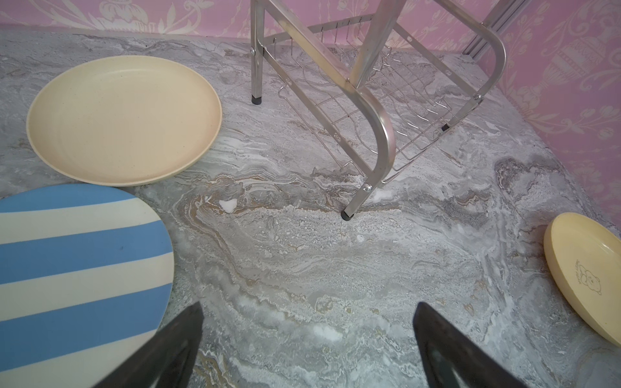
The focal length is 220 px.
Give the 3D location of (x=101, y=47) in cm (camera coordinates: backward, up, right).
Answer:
(-33.8, 20.8, -32.2)

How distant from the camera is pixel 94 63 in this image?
28.8 cm

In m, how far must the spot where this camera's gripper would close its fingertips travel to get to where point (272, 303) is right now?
0.162

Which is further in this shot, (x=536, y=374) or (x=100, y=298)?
(x=536, y=374)

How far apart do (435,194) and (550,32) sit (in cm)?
55.3

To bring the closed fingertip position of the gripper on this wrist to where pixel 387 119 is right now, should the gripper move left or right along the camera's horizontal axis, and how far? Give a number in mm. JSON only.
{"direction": "right", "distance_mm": 70}

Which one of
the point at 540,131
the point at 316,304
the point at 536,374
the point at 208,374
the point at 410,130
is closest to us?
the point at 208,374

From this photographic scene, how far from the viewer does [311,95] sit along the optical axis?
40.2 cm

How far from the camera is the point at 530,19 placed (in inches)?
22.06

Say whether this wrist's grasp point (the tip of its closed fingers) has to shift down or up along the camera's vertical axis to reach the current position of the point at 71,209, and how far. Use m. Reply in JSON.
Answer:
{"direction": "up", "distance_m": 0.032}

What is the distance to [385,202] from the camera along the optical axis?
0.334m

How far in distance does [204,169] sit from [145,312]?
158 mm

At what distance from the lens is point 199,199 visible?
269 mm

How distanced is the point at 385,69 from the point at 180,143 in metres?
0.456

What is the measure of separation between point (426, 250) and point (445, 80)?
1.468 ft

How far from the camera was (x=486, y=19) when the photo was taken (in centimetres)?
60.5

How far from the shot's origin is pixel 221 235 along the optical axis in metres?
0.256

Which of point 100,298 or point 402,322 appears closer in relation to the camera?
point 100,298

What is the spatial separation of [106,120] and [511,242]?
622 mm

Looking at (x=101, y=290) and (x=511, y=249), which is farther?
(x=511, y=249)

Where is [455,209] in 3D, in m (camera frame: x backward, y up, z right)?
(-0.362, -0.030, 0.246)

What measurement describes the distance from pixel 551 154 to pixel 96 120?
86.8cm

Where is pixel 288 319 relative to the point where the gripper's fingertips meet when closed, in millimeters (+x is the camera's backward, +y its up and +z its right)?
(-140, -79, -20)

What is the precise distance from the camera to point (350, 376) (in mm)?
225

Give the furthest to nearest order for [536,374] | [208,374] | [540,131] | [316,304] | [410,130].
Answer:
[540,131] → [410,130] → [536,374] → [316,304] → [208,374]

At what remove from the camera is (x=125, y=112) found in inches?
11.46

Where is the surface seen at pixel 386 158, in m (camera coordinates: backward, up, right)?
(-0.200, 0.027, 0.072)
